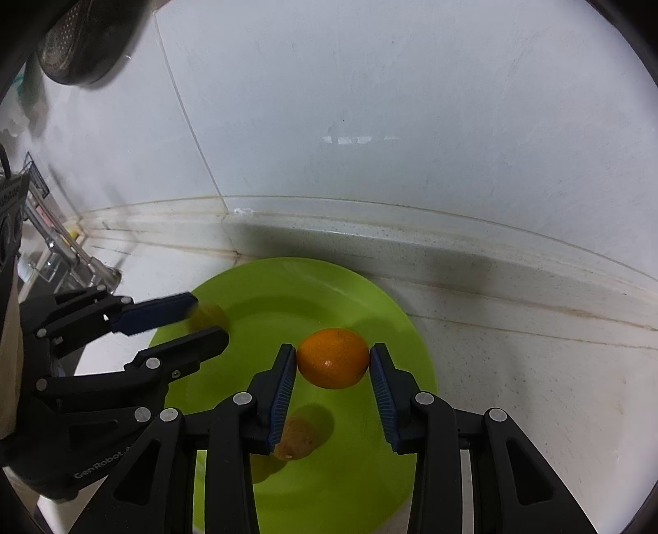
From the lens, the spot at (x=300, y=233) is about 0.19 m away.
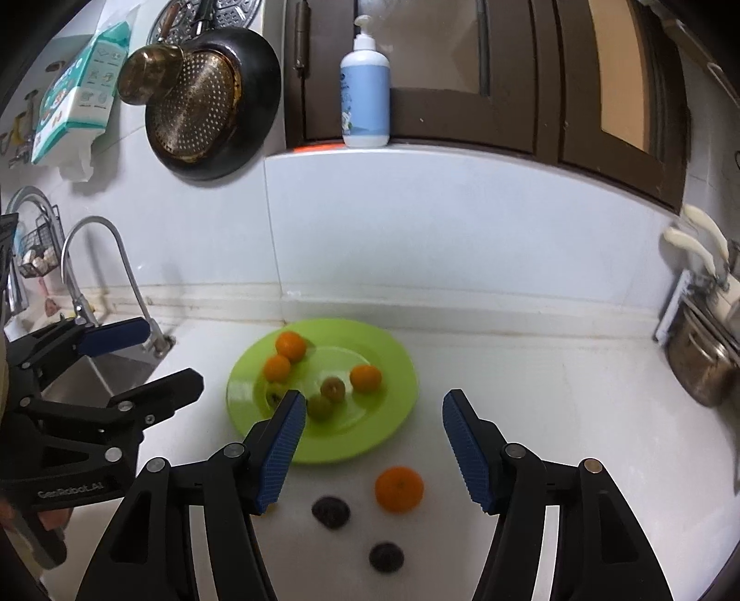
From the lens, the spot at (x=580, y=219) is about 0.30 m away.
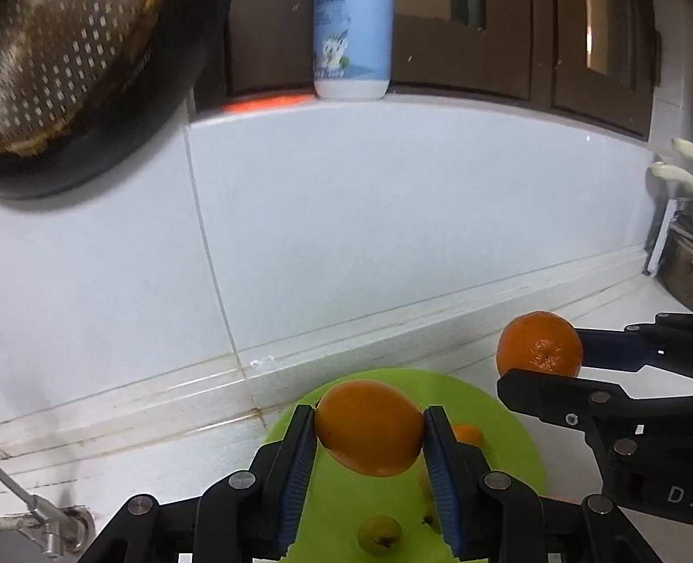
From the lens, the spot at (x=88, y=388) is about 0.24 m away.
